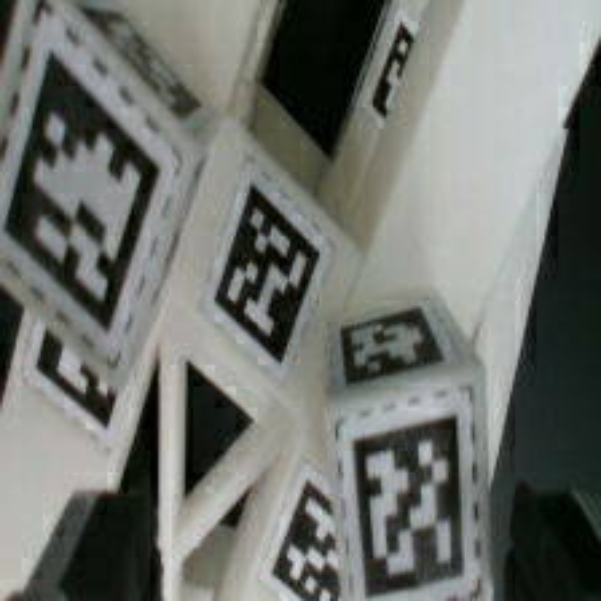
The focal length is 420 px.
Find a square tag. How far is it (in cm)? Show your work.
Position in the image: (269, 266)
Endpoints: (218, 255), (320, 289)
Size in pixels = sqrt((320 - 218)**2 + (289 - 255)**2) = 108 px
Actual size ~ 2.6 cm
Depth = focal length * actual size / size in pixels = 420 * 2.6 / 108 = 10.1 cm
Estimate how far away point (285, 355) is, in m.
0.112
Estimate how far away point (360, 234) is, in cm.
11.4
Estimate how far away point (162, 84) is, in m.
0.082
